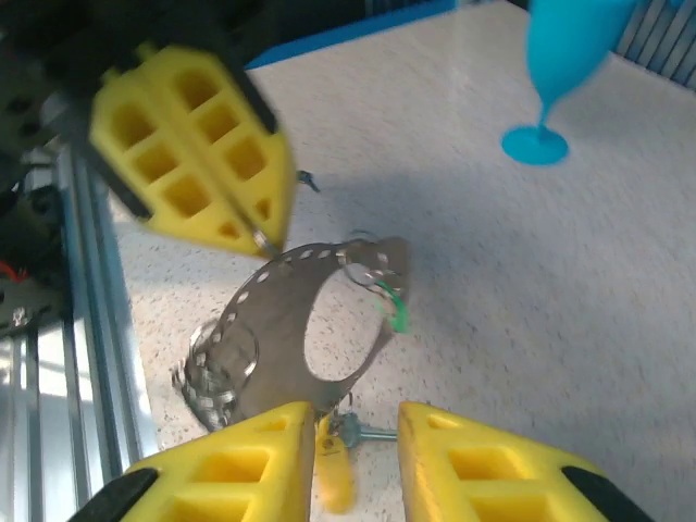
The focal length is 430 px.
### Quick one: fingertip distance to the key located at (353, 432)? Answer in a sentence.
The gap between the jaw tips and the key located at (353, 432) is about 8.7 inches.

